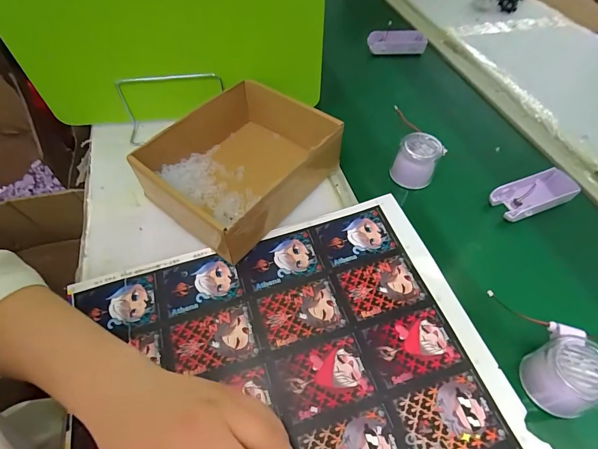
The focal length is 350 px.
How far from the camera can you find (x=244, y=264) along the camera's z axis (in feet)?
1.30

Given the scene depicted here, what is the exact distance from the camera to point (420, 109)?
62.7 cm

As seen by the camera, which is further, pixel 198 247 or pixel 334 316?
pixel 198 247

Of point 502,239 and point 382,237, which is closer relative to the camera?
point 382,237

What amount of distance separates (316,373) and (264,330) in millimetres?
66

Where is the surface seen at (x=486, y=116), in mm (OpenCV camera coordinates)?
(326, -187, 611)

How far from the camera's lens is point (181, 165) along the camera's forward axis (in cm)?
46.3

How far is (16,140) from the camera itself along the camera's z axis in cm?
98.8

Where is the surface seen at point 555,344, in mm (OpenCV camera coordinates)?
(235, 111, 322)

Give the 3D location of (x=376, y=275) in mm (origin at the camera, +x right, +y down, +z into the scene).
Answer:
(85, 57, 386)

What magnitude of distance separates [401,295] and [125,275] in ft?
1.00

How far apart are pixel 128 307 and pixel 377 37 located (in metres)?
0.70

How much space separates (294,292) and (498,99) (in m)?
0.54

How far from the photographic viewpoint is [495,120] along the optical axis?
1.959 feet

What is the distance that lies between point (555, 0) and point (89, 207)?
137.7 centimetres

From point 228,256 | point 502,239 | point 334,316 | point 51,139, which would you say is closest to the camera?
point 334,316

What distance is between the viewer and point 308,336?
34.6 centimetres

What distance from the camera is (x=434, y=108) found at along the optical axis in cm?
63.4

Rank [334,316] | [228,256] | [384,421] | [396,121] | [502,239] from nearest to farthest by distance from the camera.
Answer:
[384,421] → [334,316] → [228,256] → [502,239] → [396,121]

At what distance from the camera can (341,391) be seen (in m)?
0.32

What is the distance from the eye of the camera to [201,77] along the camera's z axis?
49.4cm

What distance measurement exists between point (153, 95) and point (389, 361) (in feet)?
1.57

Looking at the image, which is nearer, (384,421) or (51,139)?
(384,421)
